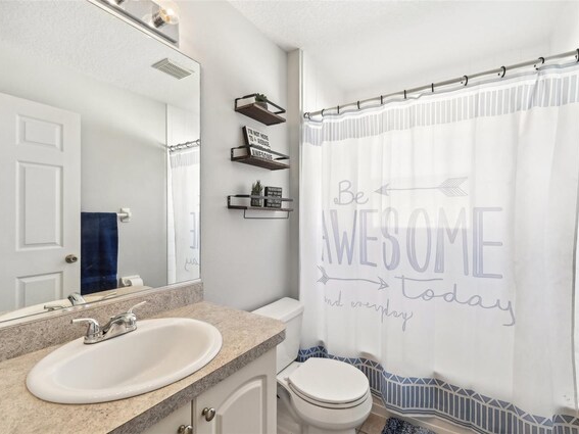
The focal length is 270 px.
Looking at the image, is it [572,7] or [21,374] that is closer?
[21,374]

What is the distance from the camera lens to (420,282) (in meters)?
1.48

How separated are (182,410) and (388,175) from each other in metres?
1.45

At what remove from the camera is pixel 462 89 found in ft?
4.51

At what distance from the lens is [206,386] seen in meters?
0.71

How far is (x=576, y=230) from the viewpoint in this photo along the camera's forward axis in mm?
1120

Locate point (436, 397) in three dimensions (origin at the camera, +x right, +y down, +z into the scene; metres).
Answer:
(0.84, 1.03, 1.48)

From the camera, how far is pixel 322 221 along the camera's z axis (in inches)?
72.4

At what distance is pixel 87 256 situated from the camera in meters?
1.00

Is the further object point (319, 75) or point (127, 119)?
point (319, 75)

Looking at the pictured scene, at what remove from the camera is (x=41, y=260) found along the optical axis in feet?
2.96

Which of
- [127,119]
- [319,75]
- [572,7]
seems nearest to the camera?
[127,119]

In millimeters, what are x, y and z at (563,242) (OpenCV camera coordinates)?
(1241, 116, 1140)

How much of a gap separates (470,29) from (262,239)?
185 centimetres

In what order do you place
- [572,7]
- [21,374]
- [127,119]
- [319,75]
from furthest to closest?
[319,75] → [572,7] → [127,119] → [21,374]

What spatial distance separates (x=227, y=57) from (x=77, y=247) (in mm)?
1222

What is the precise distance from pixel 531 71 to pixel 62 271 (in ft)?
6.97

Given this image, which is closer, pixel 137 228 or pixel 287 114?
pixel 137 228

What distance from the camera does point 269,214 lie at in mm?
1813

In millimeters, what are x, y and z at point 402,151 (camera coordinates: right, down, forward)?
(677, -387, 1550)

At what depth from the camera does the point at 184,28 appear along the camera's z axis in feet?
4.34

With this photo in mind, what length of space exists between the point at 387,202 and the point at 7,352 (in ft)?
5.45

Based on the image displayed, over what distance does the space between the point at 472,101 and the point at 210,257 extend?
1.61m
